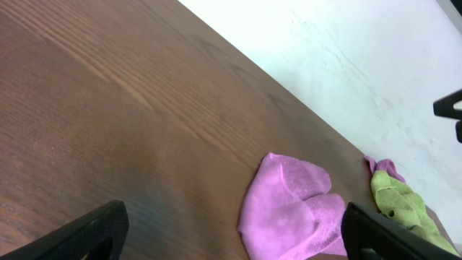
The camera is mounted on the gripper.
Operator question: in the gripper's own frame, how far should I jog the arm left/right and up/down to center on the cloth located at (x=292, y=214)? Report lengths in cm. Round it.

8 to the right; 17 down

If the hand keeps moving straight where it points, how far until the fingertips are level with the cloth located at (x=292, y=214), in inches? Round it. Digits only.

6

